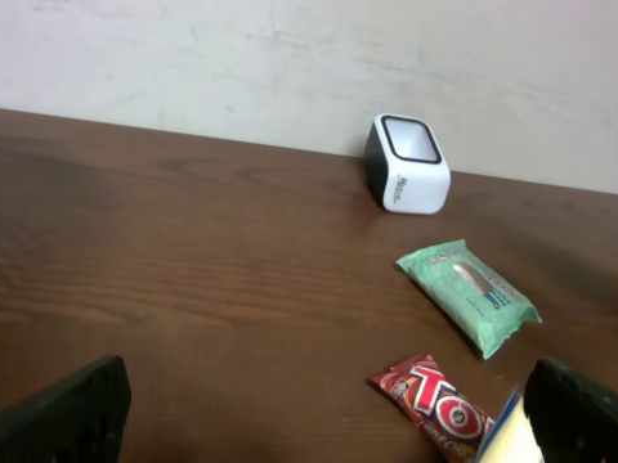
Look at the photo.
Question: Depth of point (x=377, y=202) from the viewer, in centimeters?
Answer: 52.9 centimeters

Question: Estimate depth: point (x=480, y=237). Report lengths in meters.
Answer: 0.512 meters

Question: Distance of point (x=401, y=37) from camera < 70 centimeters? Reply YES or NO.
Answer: YES

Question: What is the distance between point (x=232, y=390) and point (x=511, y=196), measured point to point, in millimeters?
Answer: 548 millimeters

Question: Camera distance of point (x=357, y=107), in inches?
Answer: 23.6 inches

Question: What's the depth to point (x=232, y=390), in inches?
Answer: 10.7 inches

